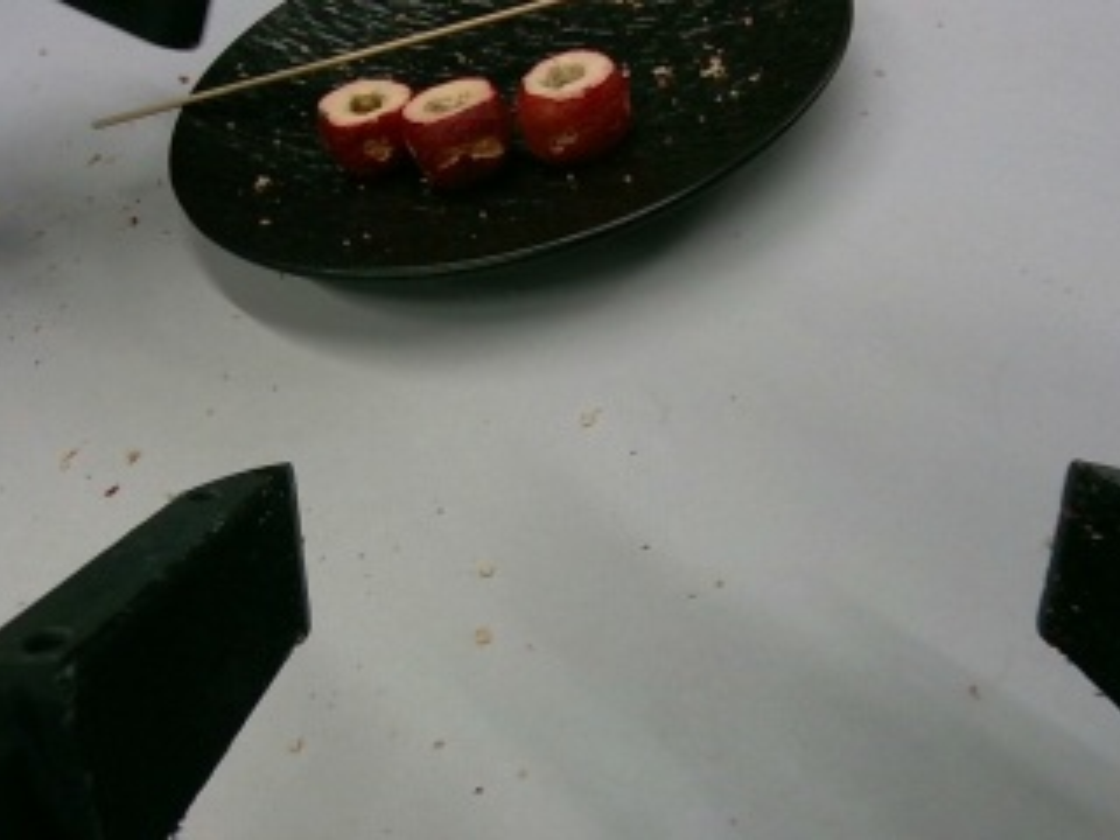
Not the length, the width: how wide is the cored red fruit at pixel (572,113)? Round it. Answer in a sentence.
The breadth of the cored red fruit at pixel (572,113) is about 3 cm.
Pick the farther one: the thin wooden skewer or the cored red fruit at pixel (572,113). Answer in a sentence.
Comparing how far the thin wooden skewer and the cored red fruit at pixel (572,113) are from the camera, the farther is the thin wooden skewer.
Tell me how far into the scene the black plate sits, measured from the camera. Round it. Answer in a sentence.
The black plate sits 22 cm from the camera.
